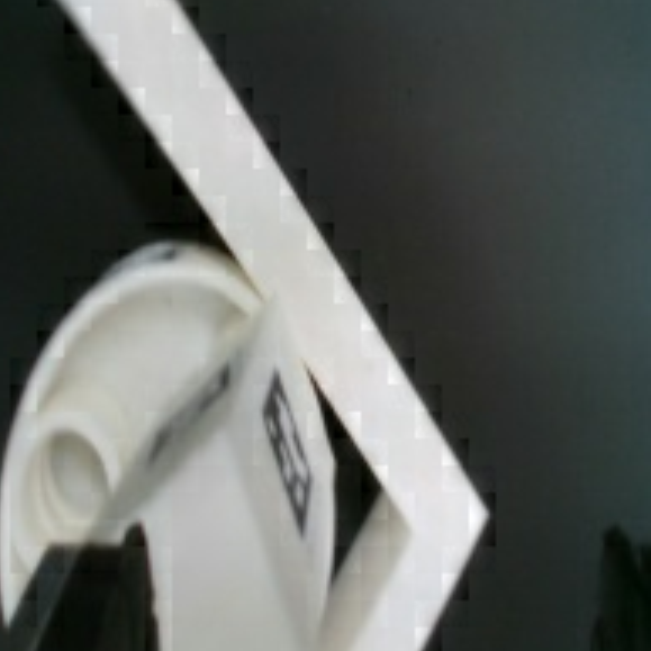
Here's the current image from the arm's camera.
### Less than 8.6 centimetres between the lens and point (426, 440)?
no

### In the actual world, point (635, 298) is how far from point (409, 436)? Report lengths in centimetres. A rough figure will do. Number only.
11

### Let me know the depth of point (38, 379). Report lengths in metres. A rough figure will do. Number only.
0.16

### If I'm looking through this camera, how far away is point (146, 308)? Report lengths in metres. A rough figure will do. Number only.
0.17

